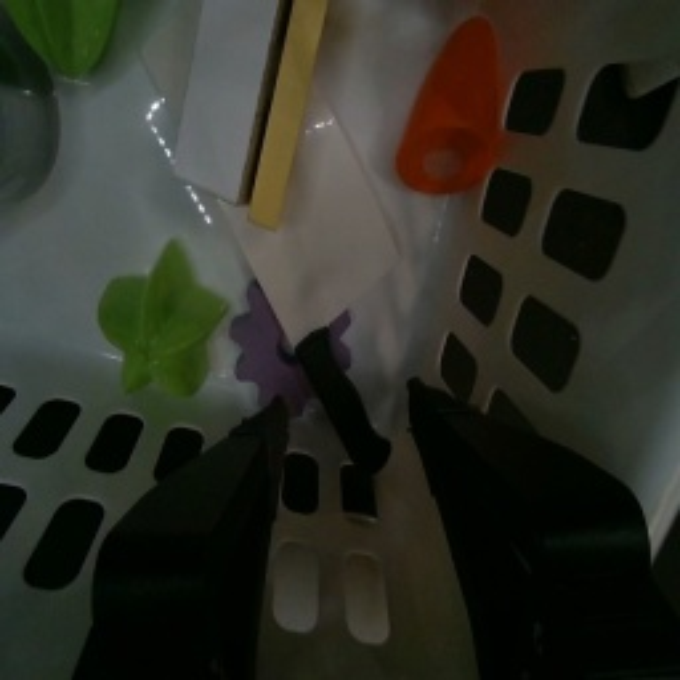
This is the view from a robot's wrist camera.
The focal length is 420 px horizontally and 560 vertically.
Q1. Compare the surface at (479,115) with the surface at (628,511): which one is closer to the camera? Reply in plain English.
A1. From the camera's viewpoint, the closer of the surface at (479,115) and the surface at (628,511) is the surface at (628,511).

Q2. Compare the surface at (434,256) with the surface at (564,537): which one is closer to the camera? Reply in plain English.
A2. From the camera's viewpoint, the closer of the surface at (434,256) and the surface at (564,537) is the surface at (564,537).

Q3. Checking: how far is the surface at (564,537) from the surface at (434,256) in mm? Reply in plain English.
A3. The direct distance between the surface at (564,537) and the surface at (434,256) works out to 126 millimeters.

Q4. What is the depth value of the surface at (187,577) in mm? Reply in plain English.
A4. By my estimate, the surface at (187,577) is 69 millimeters from the camera.

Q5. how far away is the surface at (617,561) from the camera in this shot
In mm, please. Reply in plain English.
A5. From the viewpoint of this photo, the surface at (617,561) is 71 millimeters away.

